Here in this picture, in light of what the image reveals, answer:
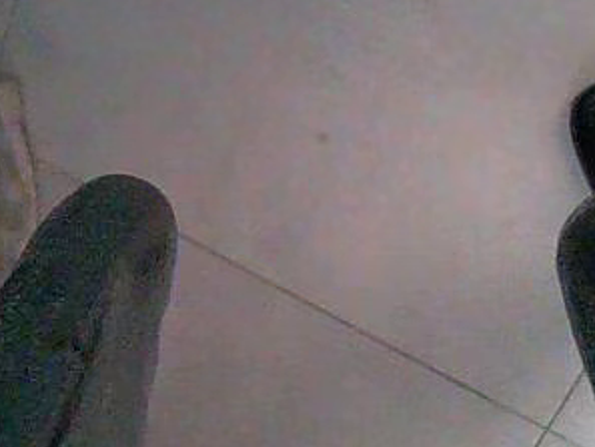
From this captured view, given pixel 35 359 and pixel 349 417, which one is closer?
pixel 35 359

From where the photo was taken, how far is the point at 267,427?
70.3 cm

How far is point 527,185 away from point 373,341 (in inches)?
6.91

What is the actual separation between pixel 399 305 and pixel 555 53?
228 mm

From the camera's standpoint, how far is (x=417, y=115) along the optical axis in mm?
622

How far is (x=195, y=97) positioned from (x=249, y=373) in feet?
0.774

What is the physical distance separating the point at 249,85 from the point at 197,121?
0.054 metres

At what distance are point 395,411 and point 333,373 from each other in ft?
0.194

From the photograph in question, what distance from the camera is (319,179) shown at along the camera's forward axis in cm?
65.0

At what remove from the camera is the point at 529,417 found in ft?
2.122

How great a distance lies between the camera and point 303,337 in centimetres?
68.0

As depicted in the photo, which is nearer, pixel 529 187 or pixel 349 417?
pixel 529 187

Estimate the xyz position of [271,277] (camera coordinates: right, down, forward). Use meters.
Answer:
(-0.021, 0.044, 0.676)

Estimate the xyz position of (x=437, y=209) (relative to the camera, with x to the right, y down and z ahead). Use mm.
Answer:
(109, -11, 633)

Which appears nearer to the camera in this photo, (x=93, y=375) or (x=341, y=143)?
(x=93, y=375)

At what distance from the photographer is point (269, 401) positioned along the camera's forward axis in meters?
0.698

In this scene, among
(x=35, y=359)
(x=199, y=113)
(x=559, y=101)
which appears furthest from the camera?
(x=199, y=113)

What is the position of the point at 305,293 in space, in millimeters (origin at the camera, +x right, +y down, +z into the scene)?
(7, 57, 672)

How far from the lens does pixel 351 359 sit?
673 mm

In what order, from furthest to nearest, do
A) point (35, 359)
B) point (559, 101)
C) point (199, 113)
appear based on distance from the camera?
point (199, 113)
point (559, 101)
point (35, 359)

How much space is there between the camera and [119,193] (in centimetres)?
9.5

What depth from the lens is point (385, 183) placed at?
2.093 feet

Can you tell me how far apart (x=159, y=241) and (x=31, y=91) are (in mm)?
647
